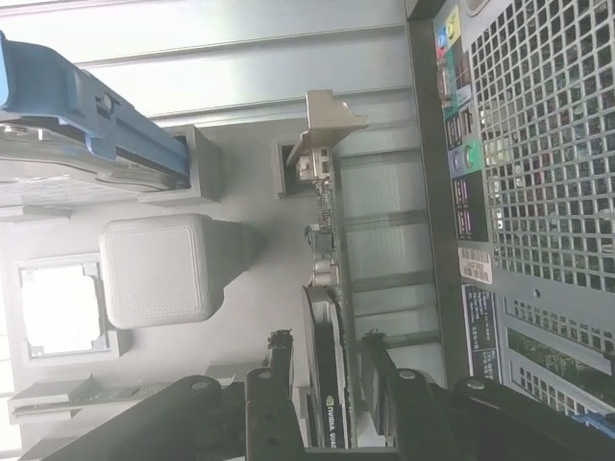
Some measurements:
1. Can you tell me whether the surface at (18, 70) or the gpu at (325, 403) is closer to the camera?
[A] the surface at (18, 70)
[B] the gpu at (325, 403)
A
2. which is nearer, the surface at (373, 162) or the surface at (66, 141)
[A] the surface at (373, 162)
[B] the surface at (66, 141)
B
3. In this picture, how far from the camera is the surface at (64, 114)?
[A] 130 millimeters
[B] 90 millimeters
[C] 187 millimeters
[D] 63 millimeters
B
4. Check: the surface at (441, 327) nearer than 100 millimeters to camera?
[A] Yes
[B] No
B
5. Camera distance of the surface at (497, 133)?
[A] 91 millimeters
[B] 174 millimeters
B
